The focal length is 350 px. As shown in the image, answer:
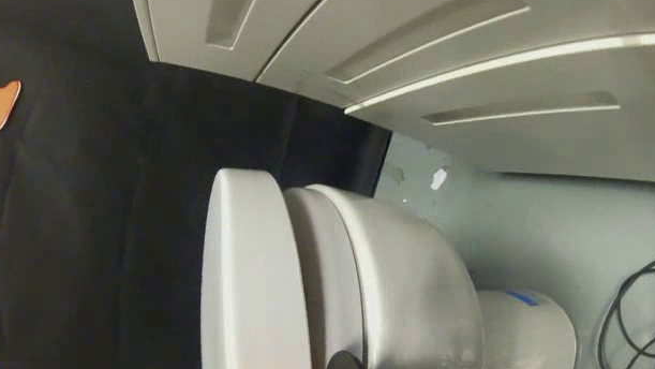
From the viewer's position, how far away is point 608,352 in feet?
1.022

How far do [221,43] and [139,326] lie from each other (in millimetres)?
947

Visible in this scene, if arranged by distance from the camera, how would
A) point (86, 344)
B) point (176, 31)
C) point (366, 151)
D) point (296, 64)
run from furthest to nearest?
point (366, 151), point (86, 344), point (296, 64), point (176, 31)

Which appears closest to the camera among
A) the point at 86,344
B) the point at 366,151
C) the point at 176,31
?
the point at 176,31

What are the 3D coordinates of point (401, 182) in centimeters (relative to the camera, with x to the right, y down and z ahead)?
(20.5, -0.9, 96.8)

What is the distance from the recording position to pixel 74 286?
0.765 metres

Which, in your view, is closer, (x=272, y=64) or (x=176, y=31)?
(x=176, y=31)

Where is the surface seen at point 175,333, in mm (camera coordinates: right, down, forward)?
(-474, 493, 904)

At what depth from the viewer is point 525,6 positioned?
0.130 m

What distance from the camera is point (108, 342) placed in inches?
31.57

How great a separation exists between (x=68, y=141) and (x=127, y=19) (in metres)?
0.443

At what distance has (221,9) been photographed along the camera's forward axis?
222mm

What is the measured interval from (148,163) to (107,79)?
320 millimetres

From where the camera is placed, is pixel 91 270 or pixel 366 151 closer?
pixel 91 270

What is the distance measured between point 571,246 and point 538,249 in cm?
6.2

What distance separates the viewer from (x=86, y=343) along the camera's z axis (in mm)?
765

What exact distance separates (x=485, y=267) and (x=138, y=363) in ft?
3.385

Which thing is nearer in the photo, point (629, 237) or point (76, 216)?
point (629, 237)

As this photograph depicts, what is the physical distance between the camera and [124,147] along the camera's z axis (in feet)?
2.773

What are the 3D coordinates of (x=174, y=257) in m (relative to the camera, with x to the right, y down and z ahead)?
(-0.436, 0.221, 0.907)

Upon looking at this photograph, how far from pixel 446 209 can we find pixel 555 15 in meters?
0.661

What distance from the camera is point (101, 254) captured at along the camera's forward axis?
809 mm

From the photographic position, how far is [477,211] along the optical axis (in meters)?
0.661
